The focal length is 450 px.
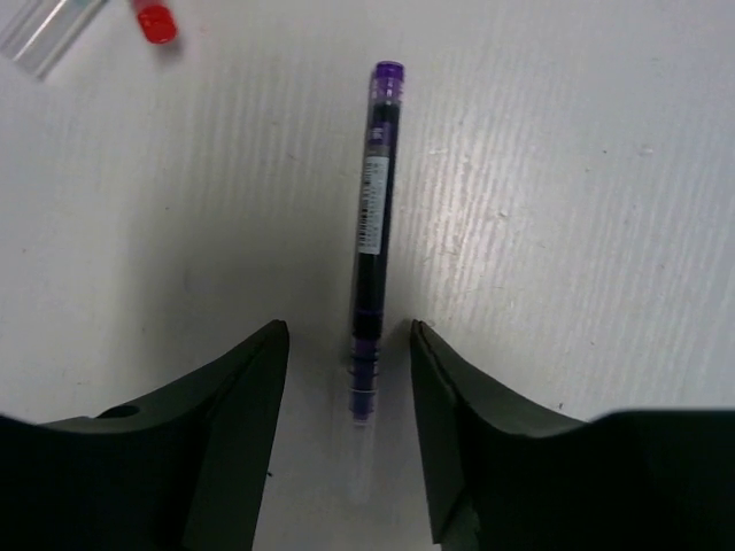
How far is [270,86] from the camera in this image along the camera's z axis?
0.14m

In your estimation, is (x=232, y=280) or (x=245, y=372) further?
(x=232, y=280)

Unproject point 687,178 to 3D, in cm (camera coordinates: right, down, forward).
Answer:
(10.5, -3.4, 14.7)

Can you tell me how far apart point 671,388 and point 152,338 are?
179 millimetres

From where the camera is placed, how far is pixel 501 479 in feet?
0.18

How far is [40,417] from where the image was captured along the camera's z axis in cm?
15.3

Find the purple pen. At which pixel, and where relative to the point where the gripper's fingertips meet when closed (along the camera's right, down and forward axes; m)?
(376, 211), offset (0.009, -0.038, -0.010)

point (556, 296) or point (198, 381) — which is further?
point (556, 296)

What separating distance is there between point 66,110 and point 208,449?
12.7cm

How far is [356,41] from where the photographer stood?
141mm

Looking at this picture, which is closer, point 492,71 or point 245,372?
point 245,372

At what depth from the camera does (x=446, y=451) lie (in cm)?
8.6

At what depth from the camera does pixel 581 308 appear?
0.495ft

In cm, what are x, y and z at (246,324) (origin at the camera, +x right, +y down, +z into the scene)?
(-4.1, 1.4, 15.0)

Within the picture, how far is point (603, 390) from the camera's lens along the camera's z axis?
15.4 cm

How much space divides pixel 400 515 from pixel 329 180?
11.9 cm

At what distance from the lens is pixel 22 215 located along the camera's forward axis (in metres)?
0.15

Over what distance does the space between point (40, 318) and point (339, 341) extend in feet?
0.33
